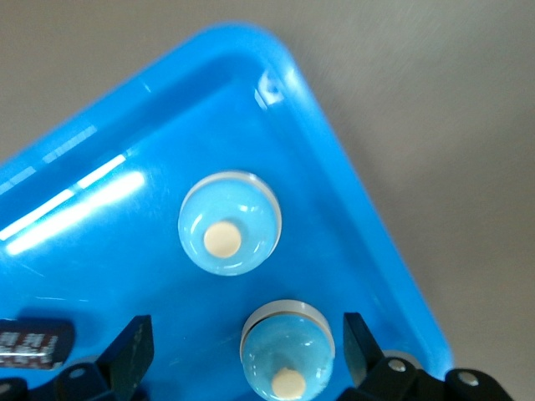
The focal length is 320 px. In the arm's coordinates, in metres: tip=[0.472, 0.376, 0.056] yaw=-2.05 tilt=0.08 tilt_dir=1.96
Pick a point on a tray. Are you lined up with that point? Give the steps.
Tray: pixel (95, 259)
Where the gripper would land: (257, 273)
Gap right in the picture ≈ -0.112 m
Gap up in the picture ≈ 0.011 m
Picture right, in the arm's axes = (cos(yaw), sin(yaw)) = (cos(-2.05), sin(-2.05)) = (-0.461, -0.887)
Picture up, in the arm's axes = (-sin(yaw), cos(yaw)) = (0.887, -0.461)
Move = gap right × picture right + gap up × picture up = -0.112 × (-0.461, -0.887) + 0.011 × (0.887, -0.461) = (0.061, 0.094) m
New position = tip + move = (0.472, 0.376) + (0.061, 0.094) = (0.533, 0.470) m
Length of the move = √(0.061² + 0.094²) = 0.112 m
Lined up (within 0.02 m)? 0.112 ≥ 0.02, so no
